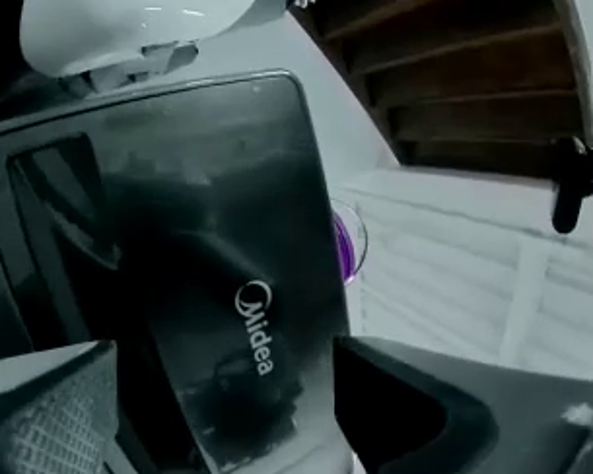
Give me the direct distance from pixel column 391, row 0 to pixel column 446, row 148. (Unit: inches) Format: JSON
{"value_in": 40.9}

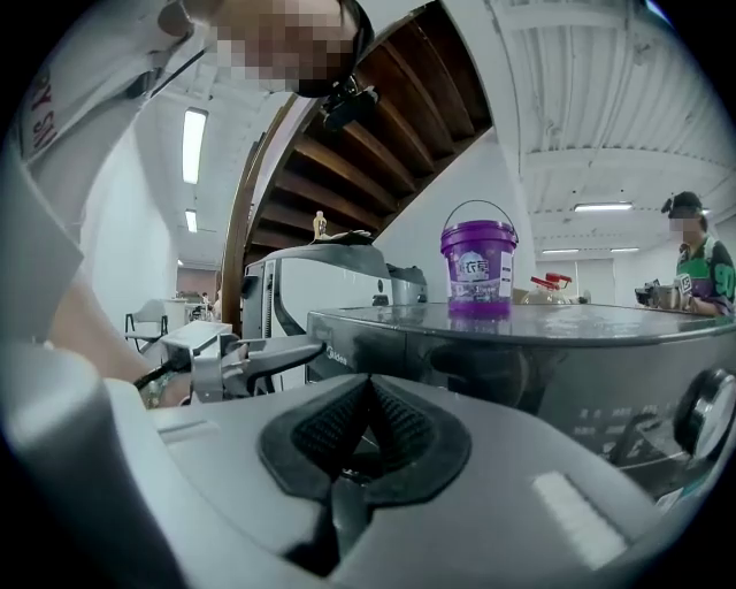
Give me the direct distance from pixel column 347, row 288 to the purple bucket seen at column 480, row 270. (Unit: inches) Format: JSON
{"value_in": 15.3}

